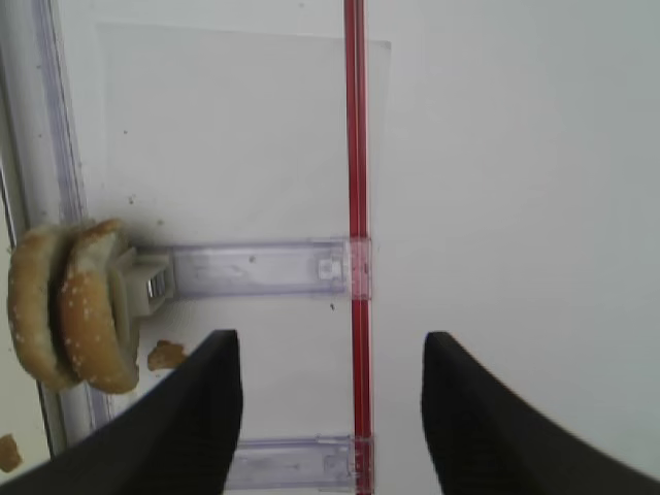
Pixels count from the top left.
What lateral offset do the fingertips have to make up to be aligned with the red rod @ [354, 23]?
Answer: right: 1.3 centimeters
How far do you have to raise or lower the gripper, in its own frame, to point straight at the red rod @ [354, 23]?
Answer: up: 7.2 centimeters
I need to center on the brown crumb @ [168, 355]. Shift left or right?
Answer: left
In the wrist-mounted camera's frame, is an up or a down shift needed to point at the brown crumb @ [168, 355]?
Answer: down
